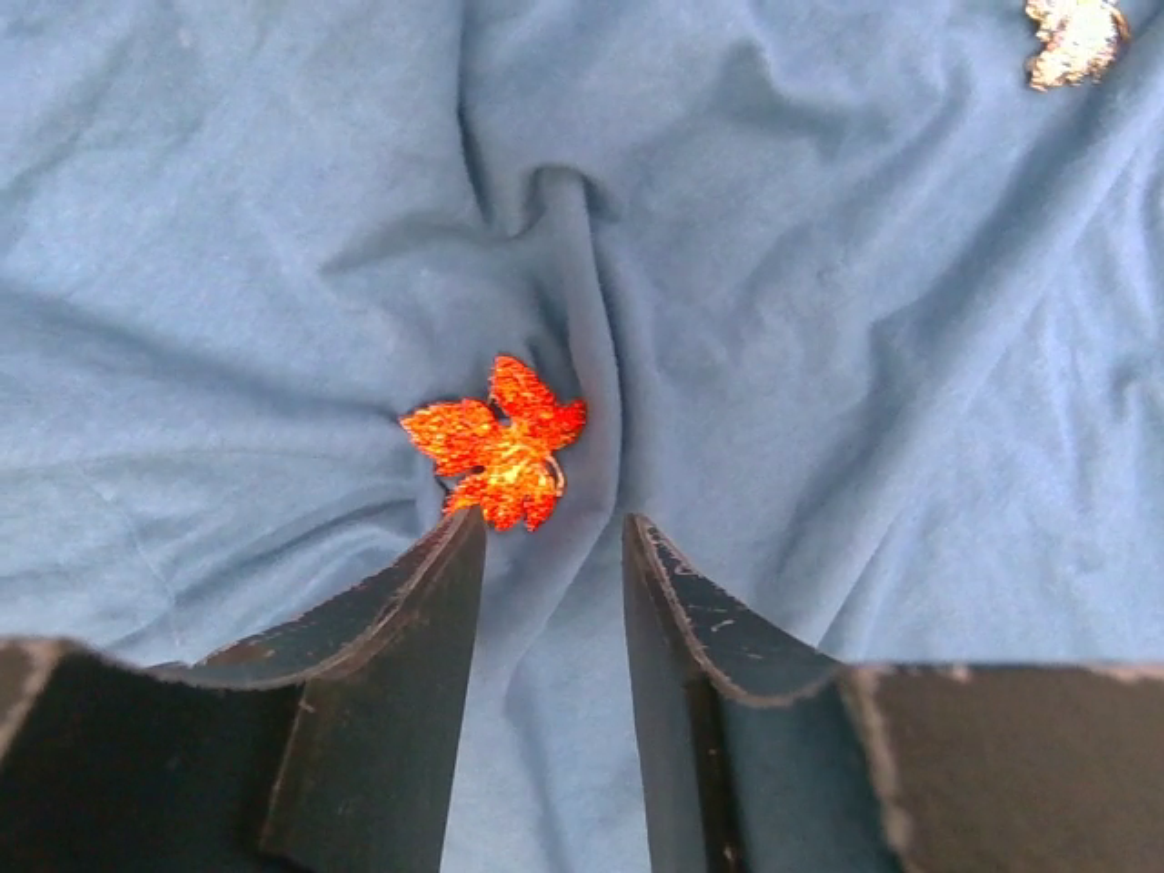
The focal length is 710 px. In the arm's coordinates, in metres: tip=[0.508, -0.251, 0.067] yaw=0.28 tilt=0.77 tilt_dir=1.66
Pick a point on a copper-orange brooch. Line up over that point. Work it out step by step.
Copper-orange brooch: at (515, 481)
Where the gripper would land: (532, 490)
Gap right in the picture ≈ -0.004 m
Gap up in the picture ≈ 0.003 m
Picture right, in the arm's axes = (cos(yaw), sin(yaw)) = (cos(0.28), sin(0.28)) = (0.961, 0.276)
Picture up, in the arm's axes = (-sin(yaw), cos(yaw)) = (-0.276, 0.961)
Move = gap right × picture right + gap up × picture up = -0.004 × (0.961, 0.276) + 0.003 × (-0.276, 0.961) = (-0.005, 0.002) m
New position = tip + move = (0.508, -0.251) + (-0.005, 0.002) = (0.503, -0.249) m
Distance to move = √((-0.005)² + 0.002²) = 0.005 m
Already lined up (within 0.02 m)? 0.005 < 0.02, so yes
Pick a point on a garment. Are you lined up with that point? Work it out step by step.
Garment: at (839, 273)
Where the gripper would land: (532, 490)
Gap right in the picture ≈ 0.081 m
Gap up in the picture ≈ 0.058 m
Picture right, in the arm's axes = (cos(yaw), sin(yaw)) = (cos(0.28), sin(0.28)) = (0.961, 0.276)
Picture up, in the arm's axes = (-sin(yaw), cos(yaw)) = (-0.276, 0.961)
Move = gap right × picture right + gap up × picture up = 0.081 × (0.961, 0.276) + 0.058 × (-0.276, 0.961) = (0.062, 0.078) m
New position = tip + move = (0.508, -0.251) + (0.062, 0.078) = (0.570, -0.173) m
Distance to move = √(0.062² + 0.078²) = 0.100 m
Lined up (within 0.02 m)? 0.100 ≥ 0.02, so no
